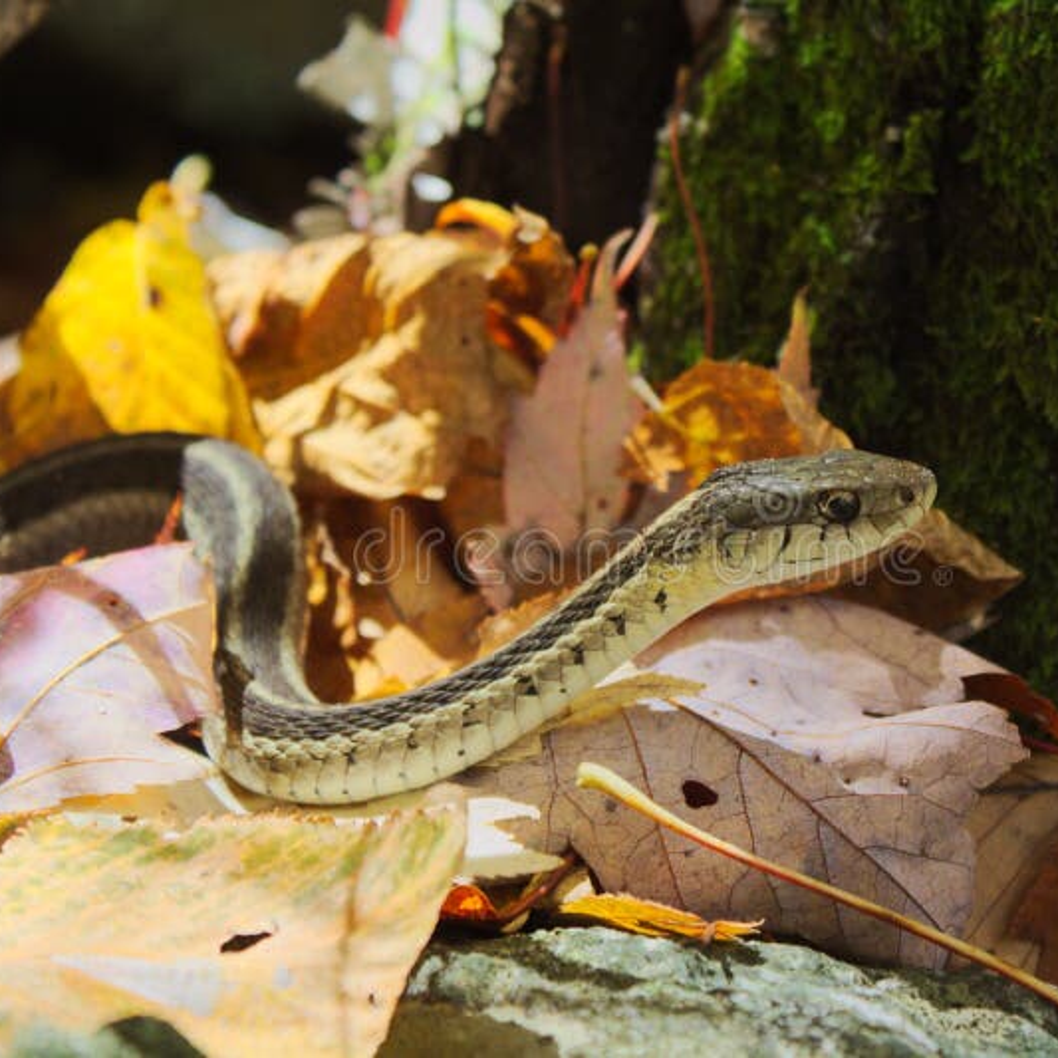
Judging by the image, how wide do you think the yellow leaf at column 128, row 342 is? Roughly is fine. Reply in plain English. The width of the yellow leaf at column 128, row 342 is 4 cm.
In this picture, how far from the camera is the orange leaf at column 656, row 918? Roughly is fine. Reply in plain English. By my estimate, the orange leaf at column 656, row 918 is 18 cm from the camera.
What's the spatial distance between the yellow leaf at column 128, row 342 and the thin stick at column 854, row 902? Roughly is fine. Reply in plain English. The yellow leaf at column 128, row 342 and the thin stick at column 854, row 902 sit about 14 cm from each other.
